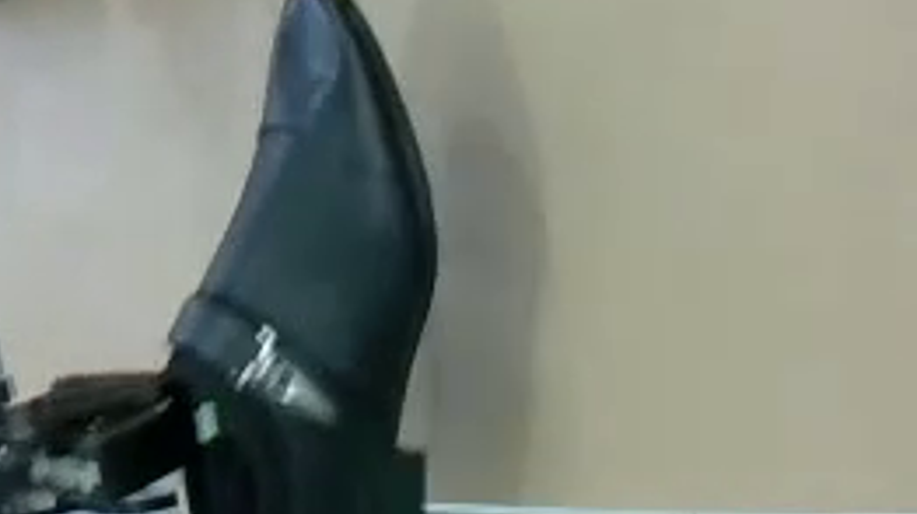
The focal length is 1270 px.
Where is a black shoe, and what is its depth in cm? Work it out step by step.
Pixel: (302, 323)
Edges: (198, 294), (428, 307)
Size in pixels = sqrt((428 - 198)**2 + (307 - 294)**2) = 230 px
Physical size ~ 9.6 cm
Depth = focal length * physical size / size in pixels = 1270 * 9.6 / 230 = 53.0 cm
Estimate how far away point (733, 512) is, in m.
0.500
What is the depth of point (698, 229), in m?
0.502
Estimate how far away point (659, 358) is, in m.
0.522
